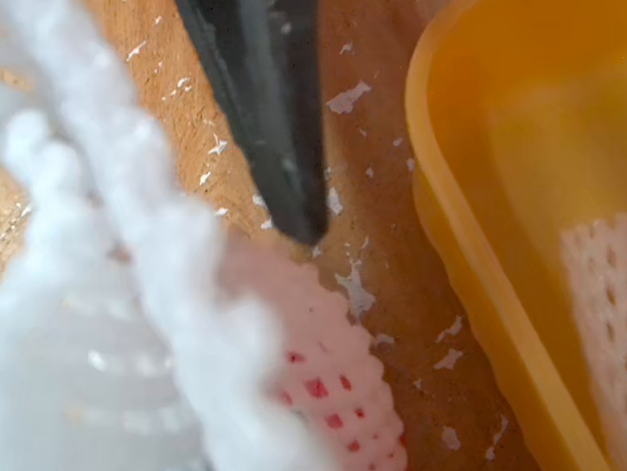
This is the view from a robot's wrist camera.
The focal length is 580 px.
**Can you tell me whether point (547,375) or point (451,390) is closer to the camera?
a) point (547,375)
b) point (451,390)**
a

**How far from the camera would you say point (423,168) is?
a) 0.163 meters
b) 0.577 meters
c) 1.085 meters
d) 0.307 meters**
a

**Which sits further from the lens, point (502,402) or point (287,218)?
a) point (502,402)
b) point (287,218)**
a

**Distance from point (423,168) to point (547,375)?
a) 0.189 meters
b) 0.028 meters
c) 0.100 meters
d) 0.053 meters**
d

**I need to know: is point (412,333) nearer the camera than point (320,429) is?
a) No
b) Yes**
a

